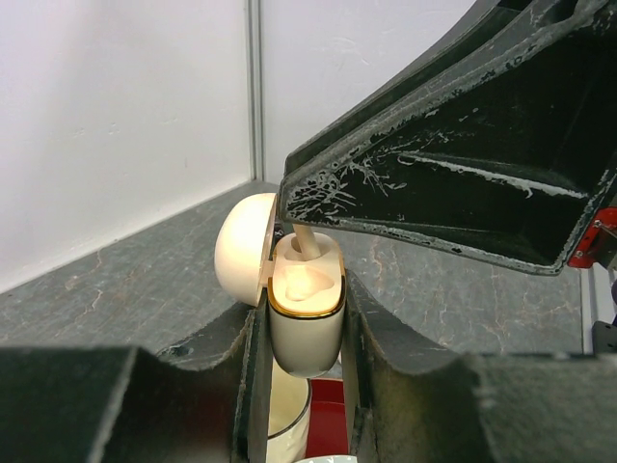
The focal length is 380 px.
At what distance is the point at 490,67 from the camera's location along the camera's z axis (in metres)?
0.086

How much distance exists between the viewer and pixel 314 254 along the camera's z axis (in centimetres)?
11.9

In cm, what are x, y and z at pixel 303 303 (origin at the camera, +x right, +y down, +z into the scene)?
(-0.3, 1.9, 10.2)

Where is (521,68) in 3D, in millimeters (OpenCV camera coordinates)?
(49, -39, 89)

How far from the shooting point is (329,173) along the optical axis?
103 mm

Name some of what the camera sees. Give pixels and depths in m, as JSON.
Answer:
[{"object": "open charging case", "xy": [307, 308], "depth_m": 0.101}]

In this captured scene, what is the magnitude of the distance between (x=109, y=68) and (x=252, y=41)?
340mm

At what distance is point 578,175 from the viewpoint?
9.6 centimetres

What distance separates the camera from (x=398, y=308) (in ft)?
1.742

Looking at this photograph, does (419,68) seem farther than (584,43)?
Yes

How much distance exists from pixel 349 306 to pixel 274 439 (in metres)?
0.200

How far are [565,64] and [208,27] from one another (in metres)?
0.785

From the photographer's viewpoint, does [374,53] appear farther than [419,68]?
Yes

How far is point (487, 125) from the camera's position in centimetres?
9.7

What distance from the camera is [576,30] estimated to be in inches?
3.11

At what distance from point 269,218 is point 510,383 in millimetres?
81

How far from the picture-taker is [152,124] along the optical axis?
2.264 ft

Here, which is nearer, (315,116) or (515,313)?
(515,313)
